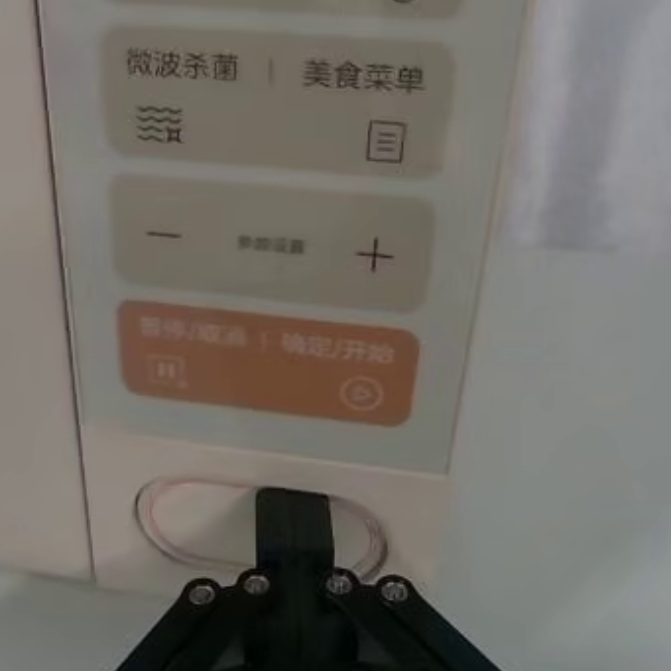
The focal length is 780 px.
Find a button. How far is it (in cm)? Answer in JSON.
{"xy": [317, 246], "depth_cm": 13.9}
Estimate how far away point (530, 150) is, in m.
0.457
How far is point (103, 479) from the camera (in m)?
0.175
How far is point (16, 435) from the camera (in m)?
0.174
